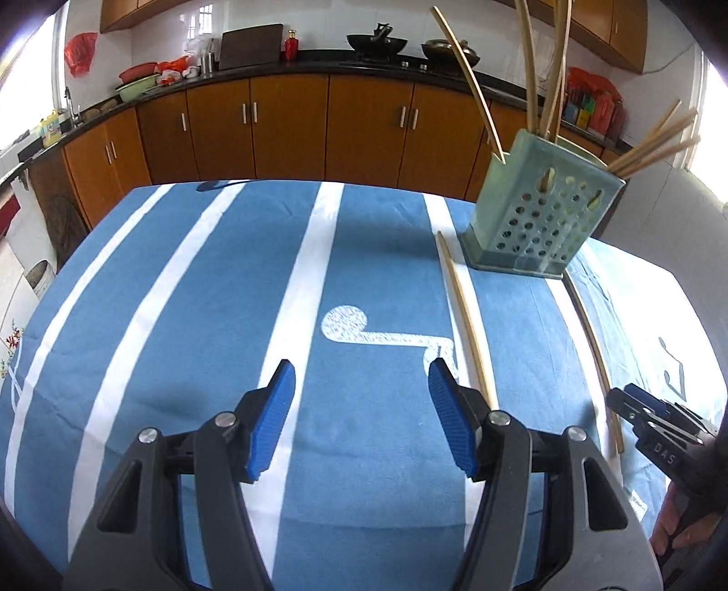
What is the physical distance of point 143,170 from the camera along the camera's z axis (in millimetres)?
1151

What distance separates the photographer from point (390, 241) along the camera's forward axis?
10.55 inches

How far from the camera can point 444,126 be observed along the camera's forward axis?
108.9 cm

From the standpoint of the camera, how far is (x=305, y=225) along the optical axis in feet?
0.889

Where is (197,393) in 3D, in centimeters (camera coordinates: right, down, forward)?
(-10.6, 6.2, 14.9)

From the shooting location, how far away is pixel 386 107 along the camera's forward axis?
1041mm

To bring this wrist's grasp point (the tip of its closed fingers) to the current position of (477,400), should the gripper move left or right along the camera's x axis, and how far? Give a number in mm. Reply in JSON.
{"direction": "right", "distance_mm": 39}

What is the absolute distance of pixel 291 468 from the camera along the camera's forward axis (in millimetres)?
129

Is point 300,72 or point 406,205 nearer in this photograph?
point 406,205

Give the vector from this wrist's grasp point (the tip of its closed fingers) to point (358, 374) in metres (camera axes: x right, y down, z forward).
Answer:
(-0.003, 0.015, 0.043)

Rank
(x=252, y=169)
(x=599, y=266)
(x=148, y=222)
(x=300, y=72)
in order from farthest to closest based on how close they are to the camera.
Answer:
(x=252, y=169) > (x=300, y=72) > (x=599, y=266) > (x=148, y=222)

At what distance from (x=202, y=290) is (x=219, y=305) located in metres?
0.025

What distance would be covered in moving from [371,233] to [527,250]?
0.157 meters

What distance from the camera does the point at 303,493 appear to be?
120mm

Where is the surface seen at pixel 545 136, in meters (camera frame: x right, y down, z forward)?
(0.132, -0.116, 0.146)

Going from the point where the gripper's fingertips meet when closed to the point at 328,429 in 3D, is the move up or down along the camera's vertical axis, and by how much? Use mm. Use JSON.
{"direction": "down", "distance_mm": 42}

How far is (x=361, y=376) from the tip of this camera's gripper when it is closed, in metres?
0.045

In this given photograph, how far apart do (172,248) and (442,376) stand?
0.273 meters

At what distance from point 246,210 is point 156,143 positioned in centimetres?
153.3

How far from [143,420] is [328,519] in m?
0.131

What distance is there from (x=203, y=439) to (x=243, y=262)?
191 mm

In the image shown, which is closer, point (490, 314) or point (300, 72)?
point (490, 314)

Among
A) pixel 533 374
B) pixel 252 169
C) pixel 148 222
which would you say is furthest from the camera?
pixel 252 169

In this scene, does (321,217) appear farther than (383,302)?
Yes

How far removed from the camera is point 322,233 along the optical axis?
265 mm

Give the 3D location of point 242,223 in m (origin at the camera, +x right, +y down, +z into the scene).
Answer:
(-0.127, -0.077, 0.267)

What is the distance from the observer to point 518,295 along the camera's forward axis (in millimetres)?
238
